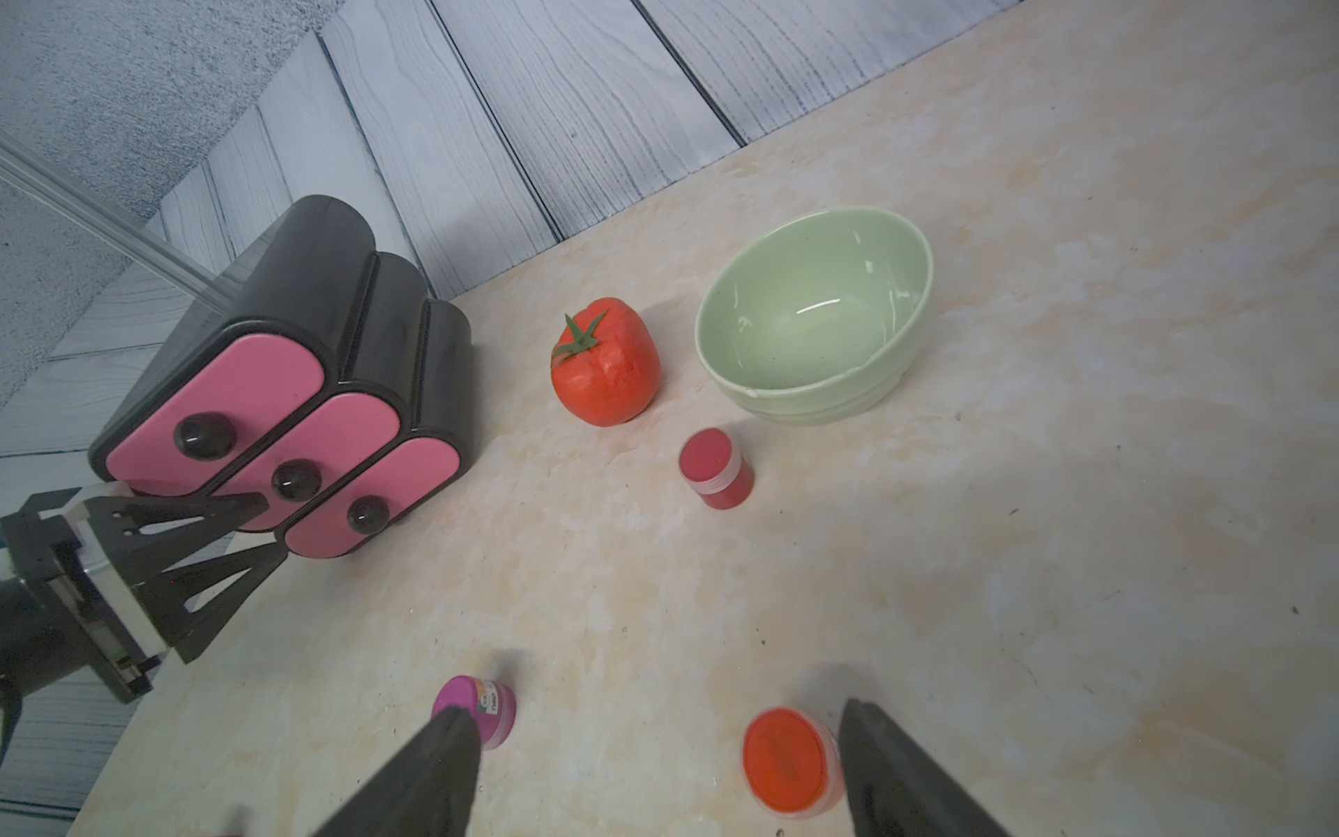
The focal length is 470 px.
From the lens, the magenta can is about 10.0 inches away.
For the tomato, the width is 2.7 inches.
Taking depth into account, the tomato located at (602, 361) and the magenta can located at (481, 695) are 7.5 inches apart.
